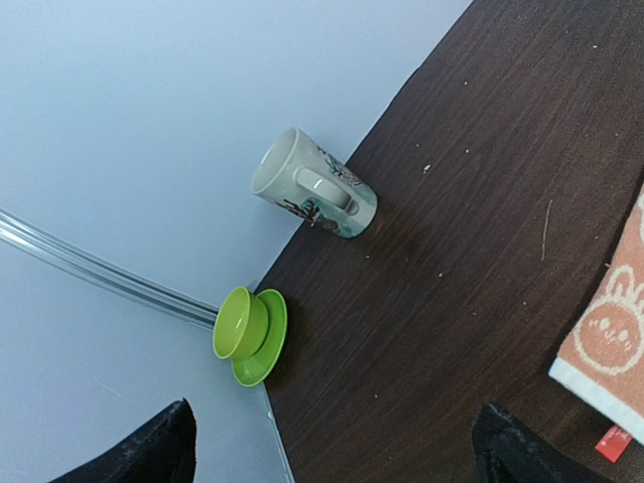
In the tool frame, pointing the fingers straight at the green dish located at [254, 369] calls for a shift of 4.5 inches left and 10.2 inches down.
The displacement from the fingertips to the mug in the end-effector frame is 1.4 inches left, 0.7 inches up and 10.5 inches forward.
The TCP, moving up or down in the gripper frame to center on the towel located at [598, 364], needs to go 1.7 inches down.
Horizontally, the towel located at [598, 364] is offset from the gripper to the right.
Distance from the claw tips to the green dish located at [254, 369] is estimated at 15.9 inches.
